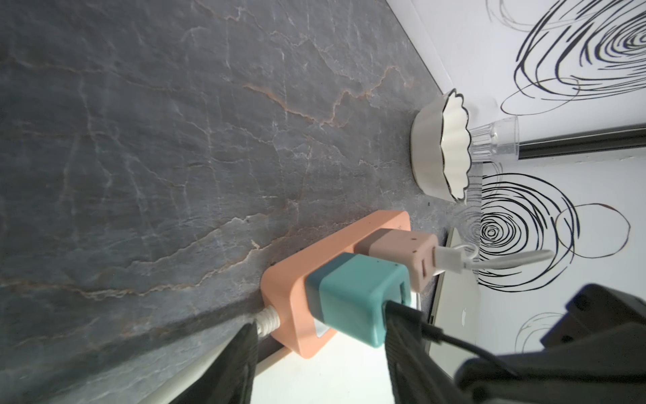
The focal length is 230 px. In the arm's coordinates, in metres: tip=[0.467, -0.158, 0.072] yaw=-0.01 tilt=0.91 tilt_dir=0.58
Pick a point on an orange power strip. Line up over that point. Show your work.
Orange power strip: at (290, 276)
Where the gripper would land: (246, 292)
Offset right in the image: about 0.014 m
Offset up in the image: about 0.011 m
Image right, in the arm's axes = (cos(yaw), sin(yaw)) = (cos(-0.01), sin(-0.01)) = (1.000, -0.010)
Image up, in the arm's axes = (-sin(yaw), cos(yaw)) = (0.010, 1.000)
Move = offset right * image right + offset up * image up = 0.014 * (1.000, -0.010) + 0.011 * (0.010, 1.000) = (0.014, 0.011) m
New position = tip + move = (0.467, -0.158) + (0.014, 0.011) = (0.481, -0.147) m
Length of the move = sqrt(0.014^2 + 0.011^2) = 0.018 m
Lined up before the move (within 0.02 m)? 0.018 < 0.02, so yes
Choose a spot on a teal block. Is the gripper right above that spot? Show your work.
Teal block: at (353, 300)
Where the gripper would land: (246, 292)
Offset right in the image: about 0.018 m
Offset up in the image: about 0.008 m, ignoring height (the point only appears below the landing spot because of the viewpoint)
Image right, in the arm's axes = (cos(yaw), sin(yaw)) = (cos(-0.01), sin(-0.01)) = (1.000, -0.010)
Image up, in the arm's axes = (-sin(yaw), cos(yaw)) = (0.010, 1.000)
Move = offset right * image right + offset up * image up = 0.018 * (1.000, -0.010) + 0.008 * (0.010, 1.000) = (0.018, 0.008) m
New position = tip + move = (0.467, -0.158) + (0.018, 0.008) = (0.485, -0.150) m
Length of the move = sqrt(0.018^2 + 0.008^2) = 0.01970 m
Lined up (within 0.02 m)? 0.01970 < 0.02, so yes
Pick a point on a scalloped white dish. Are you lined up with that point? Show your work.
Scalloped white dish: at (440, 150)
Where the gripper would land: (246, 292)
Offset right in the image: about 0.218 m
Offset up in the image: about 0.107 m
Image right, in the arm's axes = (cos(yaw), sin(yaw)) = (cos(-0.01), sin(-0.01)) = (1.000, -0.010)
Image up, in the arm's axes = (-sin(yaw), cos(yaw)) = (0.010, 1.000)
Move = offset right * image right + offset up * image up = 0.218 * (1.000, -0.010) + 0.107 * (0.010, 1.000) = (0.219, 0.105) m
New position = tip + move = (0.467, -0.158) + (0.219, 0.105) = (0.686, -0.053) m
Length of the move = sqrt(0.219^2 + 0.105^2) = 0.243 m
Lined up (within 0.02 m)? 0.243 >= 0.02, so no
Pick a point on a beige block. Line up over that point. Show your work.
Beige block: at (394, 251)
Where the gripper would land: (246, 292)
Offset right in the image: about 0.068 m
Offset up in the image: about 0.022 m
Image right, in the arm's axes = (cos(yaw), sin(yaw)) = (cos(-0.01), sin(-0.01)) = (1.000, -0.010)
Image up, in the arm's axes = (-sin(yaw), cos(yaw)) = (0.010, 1.000)
Move = offset right * image right + offset up * image up = 0.068 * (1.000, -0.010) + 0.022 * (0.010, 1.000) = (0.068, 0.021) m
New position = tip + move = (0.467, -0.158) + (0.068, 0.021) = (0.535, -0.137) m
Length of the move = sqrt(0.068^2 + 0.021^2) = 0.071 m
Lined up before the move (within 0.02 m)? 0.071 >= 0.02, so no
